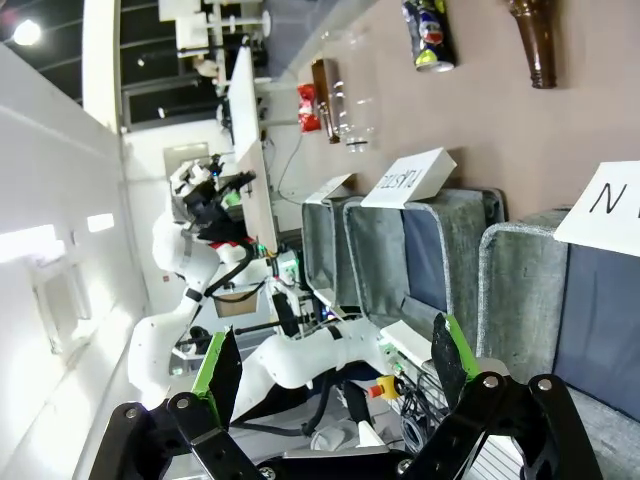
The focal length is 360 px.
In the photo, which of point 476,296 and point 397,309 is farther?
point 397,309

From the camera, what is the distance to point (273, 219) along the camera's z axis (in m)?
2.04

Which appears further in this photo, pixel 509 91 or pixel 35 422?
pixel 35 422

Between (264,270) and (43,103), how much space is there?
2665mm

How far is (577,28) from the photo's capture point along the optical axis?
0.23 m

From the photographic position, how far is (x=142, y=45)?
15.746 ft

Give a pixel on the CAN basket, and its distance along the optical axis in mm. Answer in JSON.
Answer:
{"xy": [520, 290], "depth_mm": 340}

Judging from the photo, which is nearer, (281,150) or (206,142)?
(281,150)

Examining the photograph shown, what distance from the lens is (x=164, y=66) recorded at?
5.00 m

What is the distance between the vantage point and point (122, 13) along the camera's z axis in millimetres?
4558

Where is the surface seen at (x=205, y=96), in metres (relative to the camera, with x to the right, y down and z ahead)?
(-1.822, -2.395, 5.295)

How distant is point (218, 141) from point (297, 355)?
520.8 cm

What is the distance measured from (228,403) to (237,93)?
2.61 m

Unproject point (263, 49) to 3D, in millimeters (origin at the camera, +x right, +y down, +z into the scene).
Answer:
(-804, -2815, 4652)

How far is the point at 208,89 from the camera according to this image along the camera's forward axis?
5282mm

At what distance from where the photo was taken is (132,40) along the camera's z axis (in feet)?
15.49

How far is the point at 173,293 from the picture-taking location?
5493 millimetres

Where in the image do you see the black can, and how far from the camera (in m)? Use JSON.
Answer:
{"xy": [429, 34], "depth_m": 0.387}

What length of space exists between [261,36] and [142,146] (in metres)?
2.48
